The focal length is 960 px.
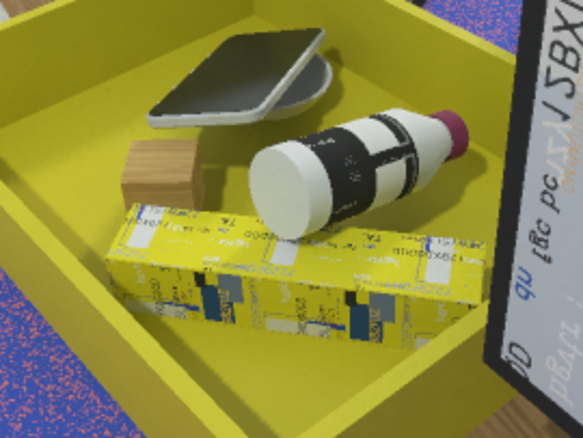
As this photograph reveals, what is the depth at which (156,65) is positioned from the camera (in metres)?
0.73

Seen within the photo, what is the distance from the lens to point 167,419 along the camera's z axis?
433 mm

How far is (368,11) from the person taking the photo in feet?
2.17

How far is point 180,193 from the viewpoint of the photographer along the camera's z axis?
0.56 meters

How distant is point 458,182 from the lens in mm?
607

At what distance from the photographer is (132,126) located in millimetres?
671

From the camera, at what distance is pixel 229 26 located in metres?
0.77

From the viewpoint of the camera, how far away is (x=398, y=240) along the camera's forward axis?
1.677 ft

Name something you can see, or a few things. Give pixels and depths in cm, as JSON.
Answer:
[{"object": "bottle", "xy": [350, 169], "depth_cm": 50.0}, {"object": "cube", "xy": [165, 173], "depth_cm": 56.3}, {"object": "phone", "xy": [238, 80], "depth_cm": 60.8}, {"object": "box", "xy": [294, 277], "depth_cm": 49.5}]
